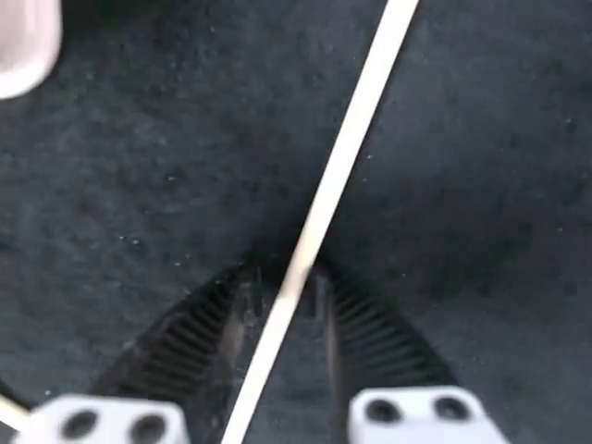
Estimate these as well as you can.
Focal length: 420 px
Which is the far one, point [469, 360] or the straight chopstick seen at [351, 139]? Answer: Point [469, 360] is further away.
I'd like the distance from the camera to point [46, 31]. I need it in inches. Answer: About 3.6 in.
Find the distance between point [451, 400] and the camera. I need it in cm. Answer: It's 7.7 cm away.
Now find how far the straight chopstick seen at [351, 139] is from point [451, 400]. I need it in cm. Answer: About 6.2 cm, straight-line.
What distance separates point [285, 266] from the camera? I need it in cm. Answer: 12.2 cm, roughly.
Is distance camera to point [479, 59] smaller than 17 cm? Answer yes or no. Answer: yes
